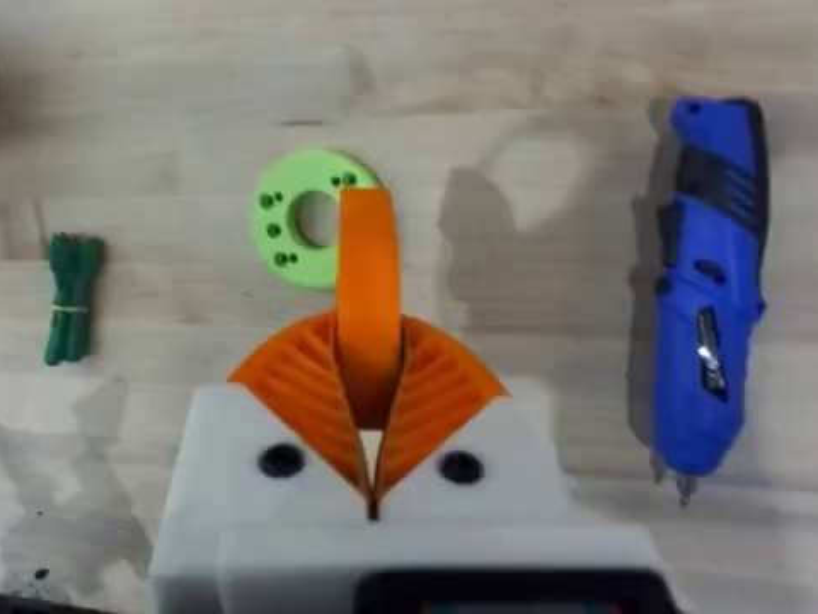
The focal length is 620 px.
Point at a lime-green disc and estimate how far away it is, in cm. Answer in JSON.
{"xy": [324, 171], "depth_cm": 39.5}
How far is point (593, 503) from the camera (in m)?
0.402
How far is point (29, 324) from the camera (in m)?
0.490
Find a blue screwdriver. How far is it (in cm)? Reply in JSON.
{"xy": [714, 215], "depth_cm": 32.8}
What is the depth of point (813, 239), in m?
0.352
